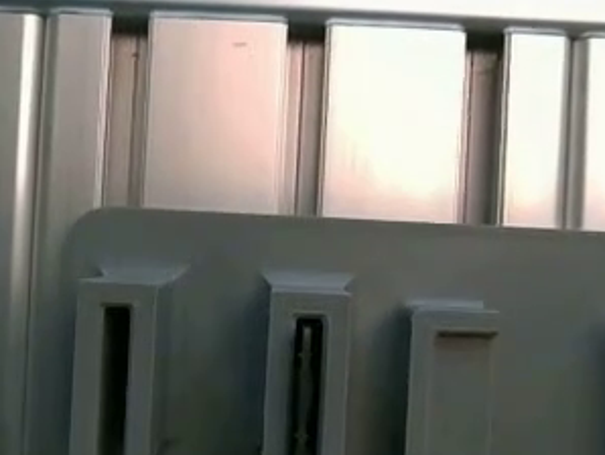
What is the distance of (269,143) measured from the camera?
0.179 m

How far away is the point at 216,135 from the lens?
0.179 metres

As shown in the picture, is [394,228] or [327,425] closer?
[327,425]

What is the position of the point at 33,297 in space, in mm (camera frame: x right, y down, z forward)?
(-60, 16, 176)

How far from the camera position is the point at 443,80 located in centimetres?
18.2

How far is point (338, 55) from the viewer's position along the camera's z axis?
180 millimetres

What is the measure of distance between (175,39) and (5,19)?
39 mm

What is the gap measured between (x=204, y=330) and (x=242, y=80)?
2.20 inches

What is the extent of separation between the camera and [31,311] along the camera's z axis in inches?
6.90

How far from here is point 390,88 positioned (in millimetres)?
181

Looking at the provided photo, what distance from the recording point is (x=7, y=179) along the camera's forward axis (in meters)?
0.176

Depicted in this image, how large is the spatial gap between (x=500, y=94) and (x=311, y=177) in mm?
46

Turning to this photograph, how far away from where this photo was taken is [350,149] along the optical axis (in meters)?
0.180

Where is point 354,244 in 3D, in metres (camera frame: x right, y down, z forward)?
(0.011, 0.004, 0.174)

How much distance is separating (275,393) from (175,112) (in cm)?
6.6

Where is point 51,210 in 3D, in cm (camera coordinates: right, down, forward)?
(-5.6, -0.4, 17.6)

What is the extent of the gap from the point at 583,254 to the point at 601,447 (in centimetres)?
4.1

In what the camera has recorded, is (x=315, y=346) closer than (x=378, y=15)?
Yes

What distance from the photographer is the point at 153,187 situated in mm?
178

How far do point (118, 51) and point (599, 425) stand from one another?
0.134 meters

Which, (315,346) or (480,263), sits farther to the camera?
(480,263)
